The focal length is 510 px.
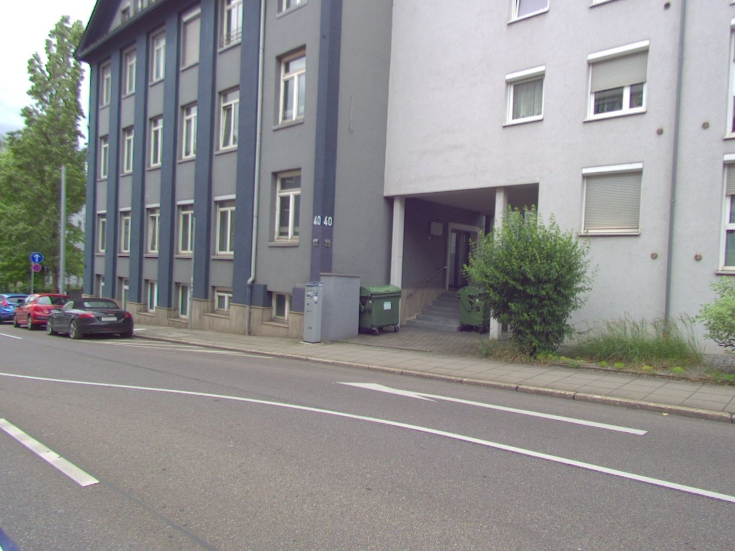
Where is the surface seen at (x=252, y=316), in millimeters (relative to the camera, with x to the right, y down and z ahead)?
(-3786, 1337, 17366)

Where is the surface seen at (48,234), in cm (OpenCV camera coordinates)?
(-2236, -282, 3766)

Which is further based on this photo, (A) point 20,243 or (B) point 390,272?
(A) point 20,243

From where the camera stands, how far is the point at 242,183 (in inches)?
708

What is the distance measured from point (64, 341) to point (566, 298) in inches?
596

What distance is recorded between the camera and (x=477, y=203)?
61.1ft

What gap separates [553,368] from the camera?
9.69 m

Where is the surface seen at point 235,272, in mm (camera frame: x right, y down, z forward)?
(-4529, -76, 18158)

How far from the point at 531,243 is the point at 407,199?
7.99 metres

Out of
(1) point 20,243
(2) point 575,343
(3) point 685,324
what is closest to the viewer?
(3) point 685,324

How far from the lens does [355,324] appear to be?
15268mm

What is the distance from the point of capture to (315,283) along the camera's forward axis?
14706mm

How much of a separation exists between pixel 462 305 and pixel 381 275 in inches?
111

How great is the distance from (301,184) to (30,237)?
29.8 meters

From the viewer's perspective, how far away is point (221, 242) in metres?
20.1

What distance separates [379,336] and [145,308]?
44.4 ft

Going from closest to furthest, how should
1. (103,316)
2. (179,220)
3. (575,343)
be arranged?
(575,343), (103,316), (179,220)

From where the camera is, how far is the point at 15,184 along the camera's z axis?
121 feet

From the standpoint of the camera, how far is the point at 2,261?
41580 millimetres

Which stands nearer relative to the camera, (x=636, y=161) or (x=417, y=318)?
(x=636, y=161)

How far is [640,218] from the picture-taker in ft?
37.7

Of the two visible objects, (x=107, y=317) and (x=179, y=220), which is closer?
(x=107, y=317)

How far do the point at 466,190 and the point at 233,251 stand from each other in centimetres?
838
